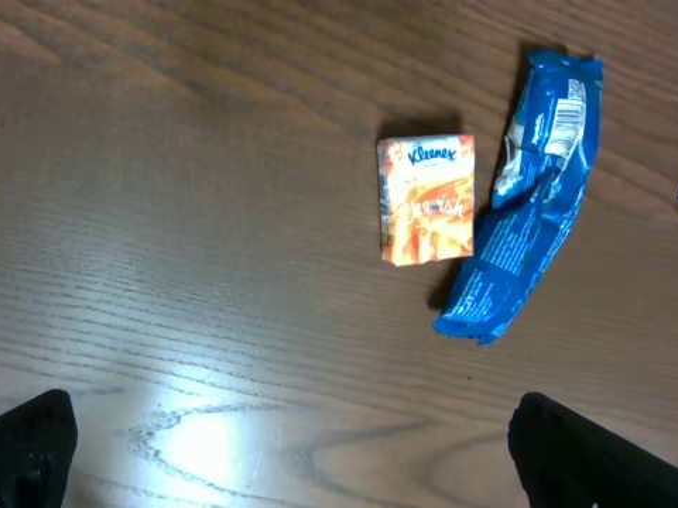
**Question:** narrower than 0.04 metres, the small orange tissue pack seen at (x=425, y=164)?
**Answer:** no

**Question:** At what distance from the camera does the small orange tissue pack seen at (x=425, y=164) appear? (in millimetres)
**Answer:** 261 millimetres

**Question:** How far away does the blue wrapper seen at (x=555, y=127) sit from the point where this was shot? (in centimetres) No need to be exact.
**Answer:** 27 centimetres

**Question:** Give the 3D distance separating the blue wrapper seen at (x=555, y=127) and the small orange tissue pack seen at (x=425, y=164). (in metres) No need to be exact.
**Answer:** 0.09 metres

